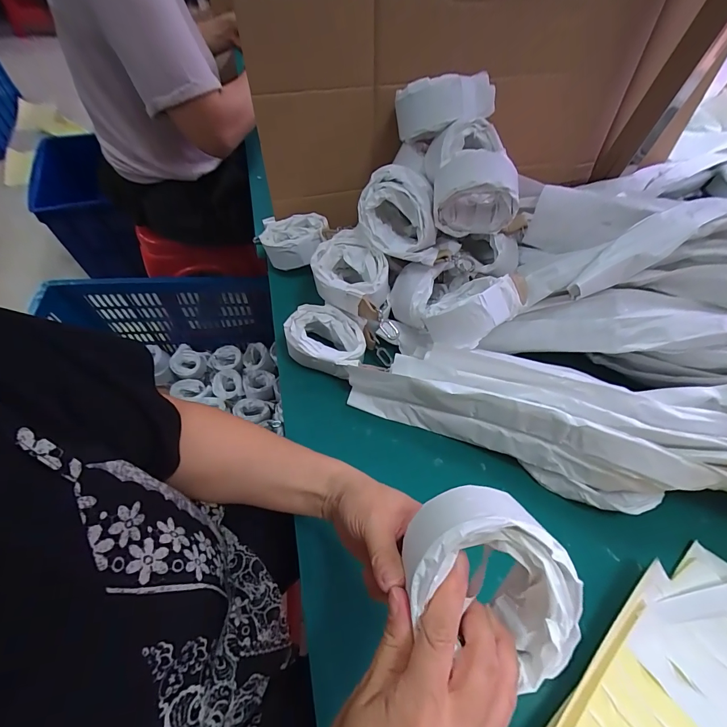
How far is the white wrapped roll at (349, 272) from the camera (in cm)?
47.6
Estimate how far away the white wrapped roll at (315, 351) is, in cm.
47.3
